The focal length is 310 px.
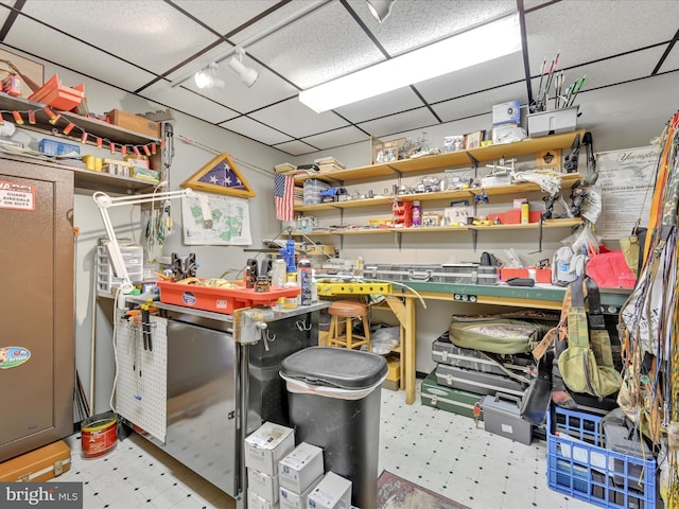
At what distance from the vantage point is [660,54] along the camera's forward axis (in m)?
2.04

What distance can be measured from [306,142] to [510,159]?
89.3 inches

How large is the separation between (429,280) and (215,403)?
191 cm

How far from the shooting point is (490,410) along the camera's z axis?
89.7 inches

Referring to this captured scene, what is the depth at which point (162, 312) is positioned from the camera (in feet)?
6.02

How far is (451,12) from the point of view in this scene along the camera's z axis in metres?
1.67

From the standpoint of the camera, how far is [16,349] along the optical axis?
1.71 m

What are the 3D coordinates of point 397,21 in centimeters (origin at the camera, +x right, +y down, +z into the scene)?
(33, -133, 175)

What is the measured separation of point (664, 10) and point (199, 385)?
3182 millimetres

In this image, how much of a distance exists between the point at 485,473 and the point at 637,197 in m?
2.28

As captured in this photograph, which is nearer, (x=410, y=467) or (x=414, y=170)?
(x=410, y=467)

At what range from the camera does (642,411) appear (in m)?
1.50

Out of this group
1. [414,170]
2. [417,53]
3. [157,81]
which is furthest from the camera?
[414,170]

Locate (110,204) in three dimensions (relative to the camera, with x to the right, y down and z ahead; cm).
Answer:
(-134, -30, 179)

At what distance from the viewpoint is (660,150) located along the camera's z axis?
1717 mm

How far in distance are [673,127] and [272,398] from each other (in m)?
2.42

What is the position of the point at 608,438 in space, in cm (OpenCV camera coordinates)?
(145, 99, 164)

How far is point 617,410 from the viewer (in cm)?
174

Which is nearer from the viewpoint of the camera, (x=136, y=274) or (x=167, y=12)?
(x=167, y=12)

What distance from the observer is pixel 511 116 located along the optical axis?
2.48 meters

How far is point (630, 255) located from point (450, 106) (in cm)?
181

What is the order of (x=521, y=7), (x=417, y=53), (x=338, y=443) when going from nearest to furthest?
(x=338, y=443)
(x=521, y=7)
(x=417, y=53)

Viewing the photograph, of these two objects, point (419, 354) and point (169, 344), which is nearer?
point (169, 344)
